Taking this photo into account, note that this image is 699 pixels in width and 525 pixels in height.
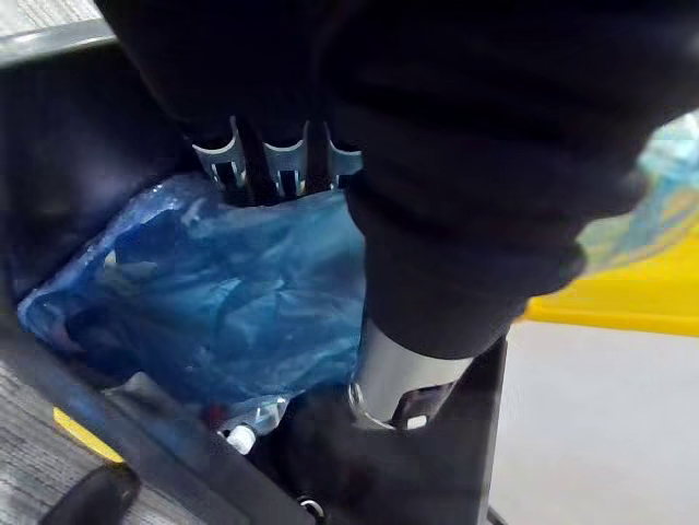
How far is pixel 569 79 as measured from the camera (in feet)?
0.20

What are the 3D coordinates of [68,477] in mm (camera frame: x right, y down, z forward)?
(-379, 266, 425)

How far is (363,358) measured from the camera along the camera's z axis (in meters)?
0.15

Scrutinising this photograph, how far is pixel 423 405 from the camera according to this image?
0.15 m

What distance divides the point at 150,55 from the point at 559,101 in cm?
8.2

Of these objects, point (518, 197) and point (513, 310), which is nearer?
point (518, 197)

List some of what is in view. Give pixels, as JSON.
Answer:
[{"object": "blue bag", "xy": [235, 296]}]

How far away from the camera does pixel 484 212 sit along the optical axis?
8.6 centimetres

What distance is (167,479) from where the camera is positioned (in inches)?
5.21

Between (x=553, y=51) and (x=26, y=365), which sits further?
(x=26, y=365)

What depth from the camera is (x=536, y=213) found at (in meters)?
0.08

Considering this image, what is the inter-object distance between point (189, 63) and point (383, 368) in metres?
0.12

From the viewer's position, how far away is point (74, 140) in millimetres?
149

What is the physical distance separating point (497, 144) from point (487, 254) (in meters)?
0.03

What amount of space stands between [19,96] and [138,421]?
5.09 inches

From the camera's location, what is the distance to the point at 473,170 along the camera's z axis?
0.08 m

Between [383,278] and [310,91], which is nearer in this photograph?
[310,91]

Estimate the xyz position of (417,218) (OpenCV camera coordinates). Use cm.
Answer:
(1.8, -1.7, 9.7)
